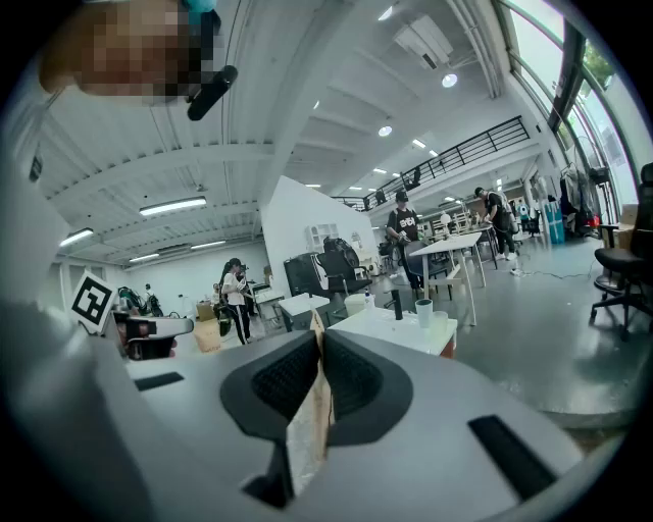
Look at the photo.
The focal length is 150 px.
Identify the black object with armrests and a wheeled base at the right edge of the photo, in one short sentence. It is an office chair.
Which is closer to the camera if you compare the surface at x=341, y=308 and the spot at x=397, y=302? the spot at x=397, y=302
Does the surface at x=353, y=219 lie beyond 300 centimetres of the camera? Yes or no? yes
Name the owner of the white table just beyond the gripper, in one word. Unknown
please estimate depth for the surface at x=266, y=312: 252 centimetres
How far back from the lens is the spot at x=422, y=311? 63 centimetres
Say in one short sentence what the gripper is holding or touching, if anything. The gripper is holding a thin, flat, light brown object between its black jaws.
